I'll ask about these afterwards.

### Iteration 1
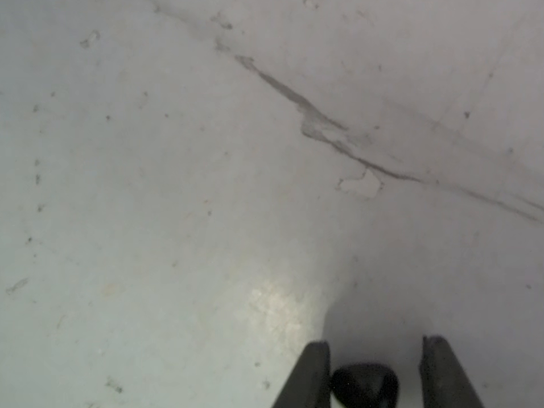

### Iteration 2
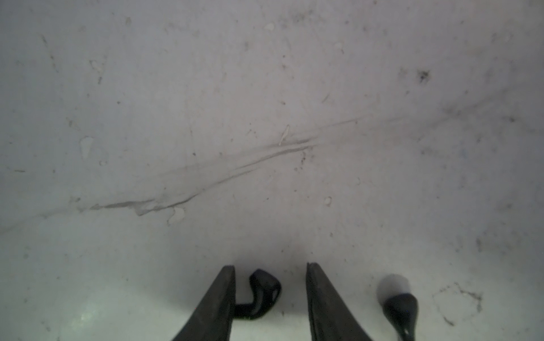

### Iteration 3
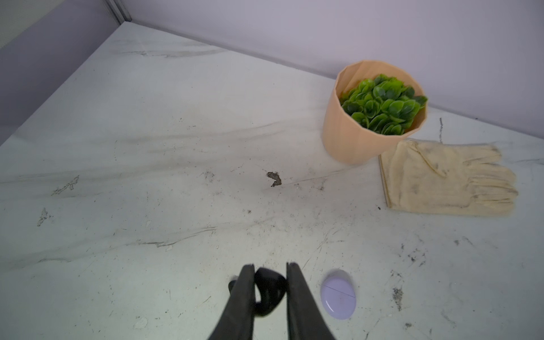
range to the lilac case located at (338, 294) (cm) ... 27
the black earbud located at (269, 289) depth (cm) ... 9
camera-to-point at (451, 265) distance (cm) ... 31
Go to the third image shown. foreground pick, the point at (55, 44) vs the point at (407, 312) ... point at (407, 312)
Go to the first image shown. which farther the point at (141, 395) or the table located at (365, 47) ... point at (141, 395)
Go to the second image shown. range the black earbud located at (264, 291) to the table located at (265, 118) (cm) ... 8
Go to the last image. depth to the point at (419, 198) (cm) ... 34
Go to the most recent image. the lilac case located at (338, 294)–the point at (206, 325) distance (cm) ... 19
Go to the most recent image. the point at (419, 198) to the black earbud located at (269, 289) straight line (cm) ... 37
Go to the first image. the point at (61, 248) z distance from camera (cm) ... 13
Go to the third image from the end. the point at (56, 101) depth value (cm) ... 12
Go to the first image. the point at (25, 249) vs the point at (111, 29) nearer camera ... point at (111, 29)
